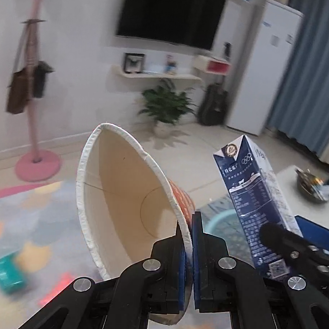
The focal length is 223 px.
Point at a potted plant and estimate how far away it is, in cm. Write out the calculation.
Position in the image: (165, 107)
Opposite edges: (151, 88), (177, 123)
Size in the image = √((177 - 151)² + (123 - 88)²) = 44 px
Actual size ≈ 40.4 cm
Depth = focal length × actual size / size in the image = 223 × 40.4 / 44 = 204.8 cm
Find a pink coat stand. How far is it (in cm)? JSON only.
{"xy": [31, 54], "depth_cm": 90.4}
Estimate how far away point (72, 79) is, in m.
1.394
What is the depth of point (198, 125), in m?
2.606
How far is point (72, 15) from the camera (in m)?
1.101
